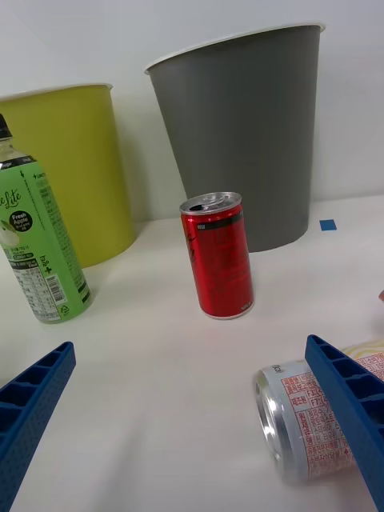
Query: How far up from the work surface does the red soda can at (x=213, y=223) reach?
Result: I'd say 4.1in.
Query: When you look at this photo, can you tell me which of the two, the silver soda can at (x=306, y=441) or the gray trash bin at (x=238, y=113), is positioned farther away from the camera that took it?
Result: The gray trash bin is further away.
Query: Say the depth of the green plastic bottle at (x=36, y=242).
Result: That's 11.5in.
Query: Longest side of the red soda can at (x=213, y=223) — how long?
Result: I'd put the red soda can at (x=213, y=223) at 4.4in.
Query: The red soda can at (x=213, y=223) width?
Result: Probably around 1.9in.
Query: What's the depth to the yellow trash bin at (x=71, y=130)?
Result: 14.7in, roughly.
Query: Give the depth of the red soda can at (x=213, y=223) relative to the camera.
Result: That's 9.7in.
